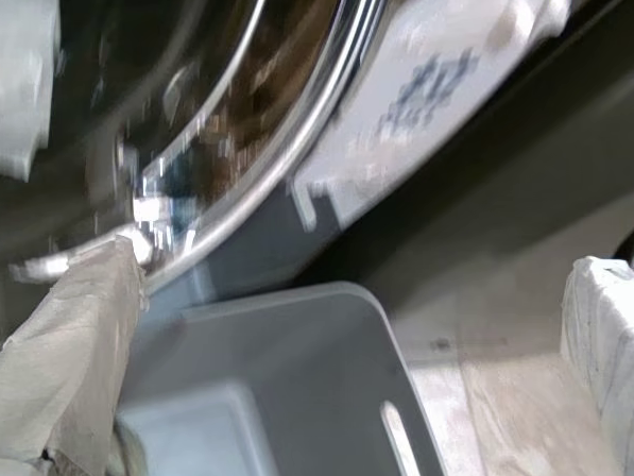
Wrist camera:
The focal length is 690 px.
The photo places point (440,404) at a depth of 79 centimetres.
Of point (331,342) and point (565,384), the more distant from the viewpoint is point (565,384).
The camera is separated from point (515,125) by 34 centimetres.
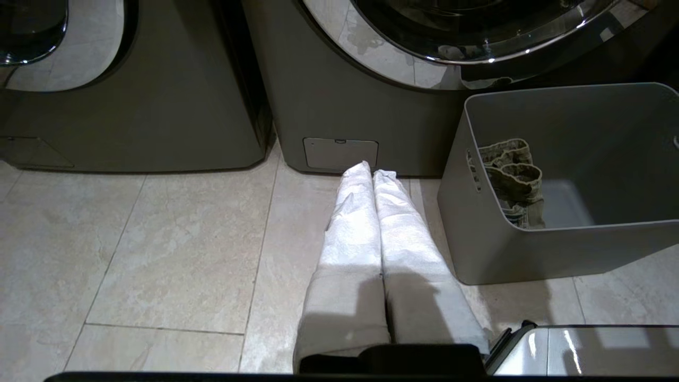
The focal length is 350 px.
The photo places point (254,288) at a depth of 70 centimetres.
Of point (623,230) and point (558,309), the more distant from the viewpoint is point (558,309).
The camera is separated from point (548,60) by 52 centimetres.
